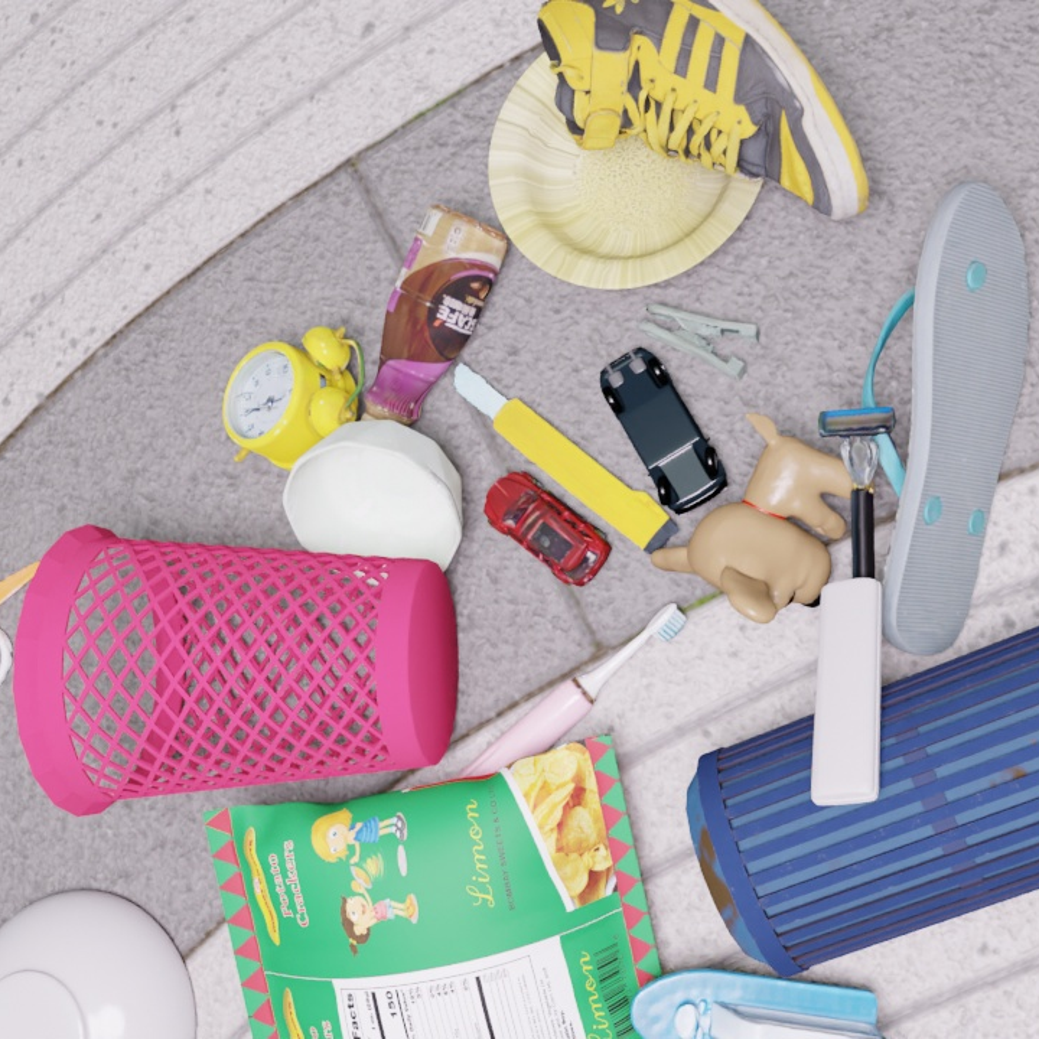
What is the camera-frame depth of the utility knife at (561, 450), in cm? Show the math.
Opposite edges: (452, 374), (670, 538)
Physical size across the line of sight ≈ 17.7 cm
Apparent size = √((670 − 452)² + (538 − 374)²) = 273 px
Focal length ≈ 1320 px
Distance from the camera = focal length × physical size / apparent size = 1320 × 17.7 / 273 = 85.6 cm
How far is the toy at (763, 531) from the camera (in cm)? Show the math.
Opposite edges: (831, 454), (740, 614)
Physical size across the line of sight ≈ 10.8 cm
Apparent size = √((831 − 740)² + (614 − 454)²) = 184 px
Distance from the camera = focal length × physical size / apparent size = 1320 × 10.8 / 184 = 77.5 cm
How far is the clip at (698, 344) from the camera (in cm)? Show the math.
Opposite edges: (639, 322), (746, 367)
Physical size across the line of sight ≈ 7.3 cm
Apparent size = √((746 − 639)² + (367 − 322)²) = 116 px
Distance from the camera = focal length × physical size / apparent size = 1320 × 7.3 / 116 = 83.1 cm
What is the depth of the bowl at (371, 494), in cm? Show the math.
Opposite edges: (282, 494), (461, 494)
Physical size across the line of sight ≈ 11.6 cm
Apparent size = 461 − 282 = 179 px
Distance from the camera = focal length × physical size / apparent size = 1320 × 11.6 / 179 = 85.5 cm
